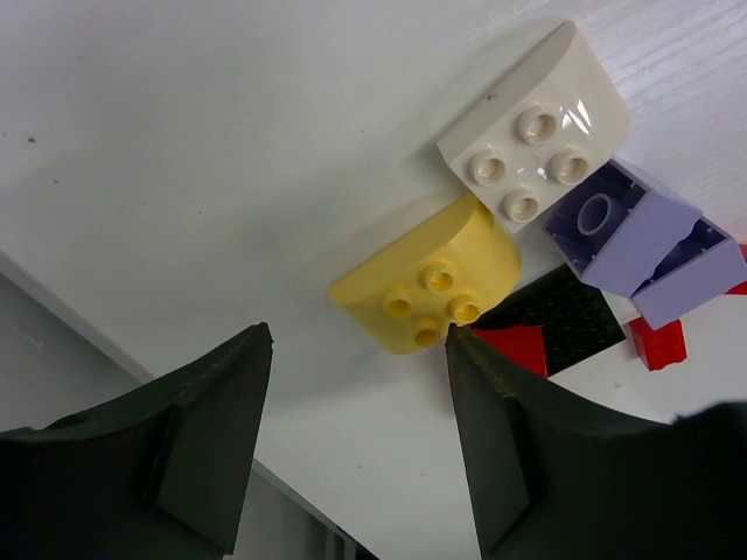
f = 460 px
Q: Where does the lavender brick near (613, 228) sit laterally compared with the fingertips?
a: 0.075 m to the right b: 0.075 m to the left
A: a
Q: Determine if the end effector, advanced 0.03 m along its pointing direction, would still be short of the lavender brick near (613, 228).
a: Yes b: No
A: b
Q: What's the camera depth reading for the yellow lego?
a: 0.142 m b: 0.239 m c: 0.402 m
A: a
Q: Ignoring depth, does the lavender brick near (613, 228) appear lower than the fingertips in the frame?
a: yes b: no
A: b
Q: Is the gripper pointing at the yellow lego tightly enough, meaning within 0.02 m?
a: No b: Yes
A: a
